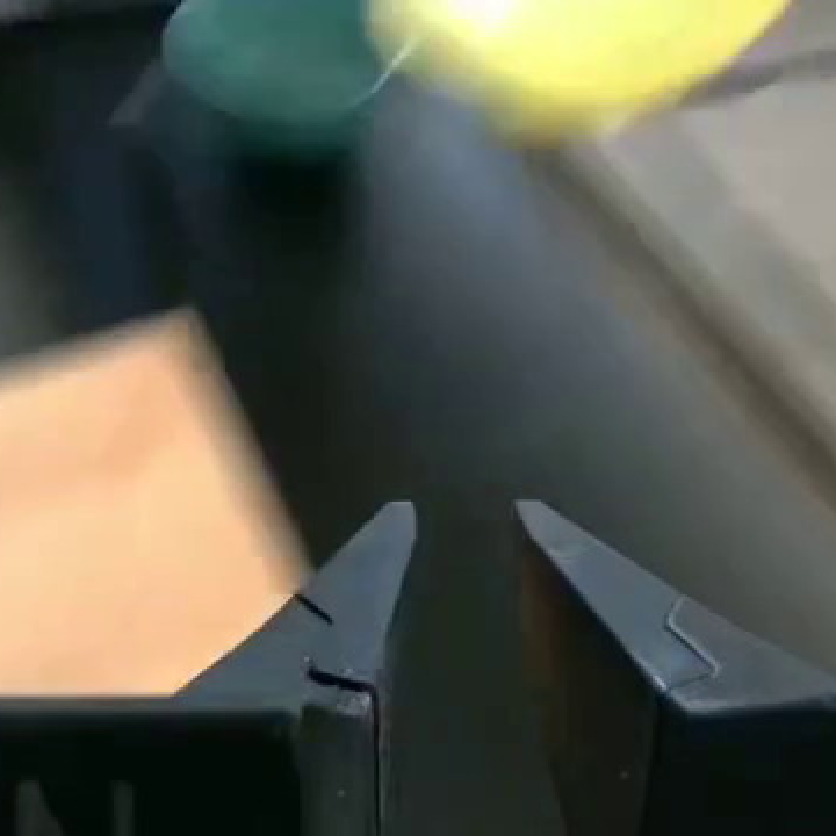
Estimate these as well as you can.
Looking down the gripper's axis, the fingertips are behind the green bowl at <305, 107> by 413 mm.
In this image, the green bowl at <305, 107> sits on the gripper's left.
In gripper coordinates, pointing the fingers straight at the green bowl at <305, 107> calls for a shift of 77 mm to the left and 69 mm up.
